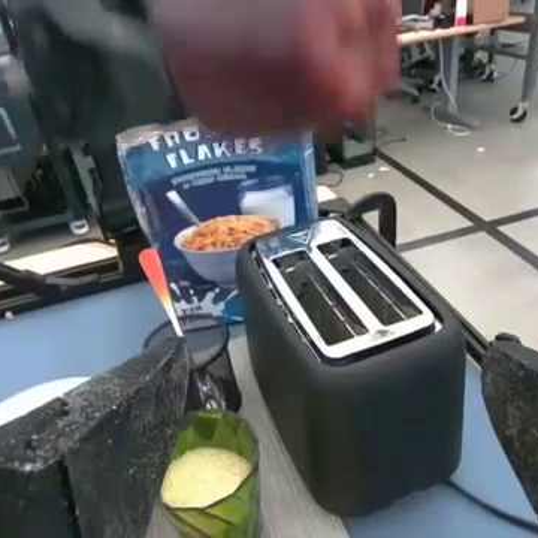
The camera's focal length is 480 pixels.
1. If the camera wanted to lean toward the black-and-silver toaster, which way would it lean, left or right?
Right.
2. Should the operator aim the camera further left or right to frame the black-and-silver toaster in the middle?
Right.
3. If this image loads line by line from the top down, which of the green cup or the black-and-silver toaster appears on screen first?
The black-and-silver toaster.
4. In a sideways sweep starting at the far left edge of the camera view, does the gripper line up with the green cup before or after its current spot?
Before.
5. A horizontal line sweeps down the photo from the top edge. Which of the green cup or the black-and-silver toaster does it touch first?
The black-and-silver toaster.
